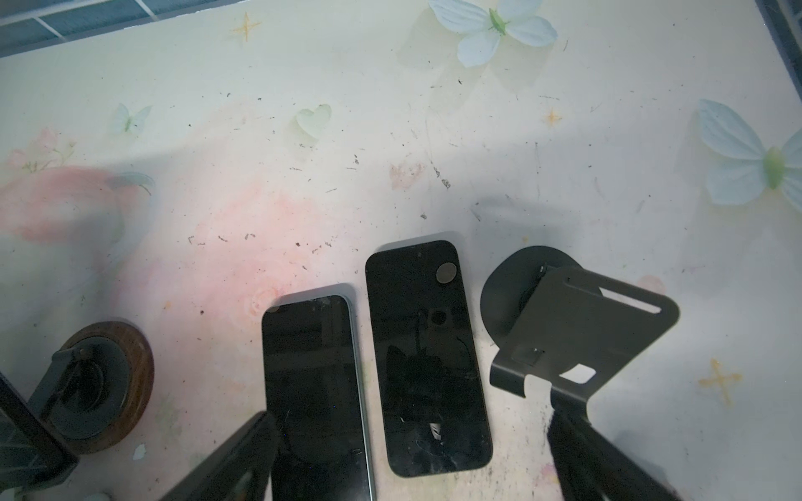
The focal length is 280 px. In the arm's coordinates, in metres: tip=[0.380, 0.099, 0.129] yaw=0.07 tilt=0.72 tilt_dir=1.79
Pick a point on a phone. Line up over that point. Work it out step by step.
Phone: at (430, 381)
Going straight down, the gripper lands at: (425, 378)
Error right in the image: about 0.003 m
Error up in the image: about -0.002 m
Image right, in the arm's axes = (cos(yaw), sin(yaw)) = (cos(0.07), sin(0.07)) = (0.998, 0.070)
Image up, in the arm's axes = (-sin(yaw), cos(yaw)) = (-0.070, 0.998)
Move = error right * image right + error up * image up = 0.003 * (0.998, 0.070) + (-0.002) * (-0.070, 0.998) = (0.003, -0.002) m
Target = tip + move = (0.380, 0.099) + (0.003, -0.002) = (0.383, 0.097) m
Length of the move = sqrt(0.003^2 + (-0.002)^2) = 0.004 m
Lined up before moving (within 0.02 m)? 0.004 < 0.02, so yes
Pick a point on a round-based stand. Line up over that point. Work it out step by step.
Round-based stand: at (96, 414)
Going straight down, the gripper lands at: (425, 378)
Error right in the image: about -0.253 m
Error up in the image: about -0.026 m
Image right, in the arm's axes = (cos(yaw), sin(yaw)) = (cos(0.07), sin(0.07)) = (0.998, 0.070)
Image up, in the arm's axes = (-sin(yaw), cos(yaw)) = (-0.070, 0.998)
Move = error right * image right + error up * image up = -0.253 * (0.998, 0.070) + (-0.026) * (-0.070, 0.998) = (-0.251, -0.044) m
Target = tip + move = (0.380, 0.099) + (-0.251, -0.044) = (0.129, 0.055) m
Length of the move = sqrt((-0.251)^2 + (-0.044)^2) = 0.255 m
Lined up before moving (within 0.02 m)? 0.255 >= 0.02, so no
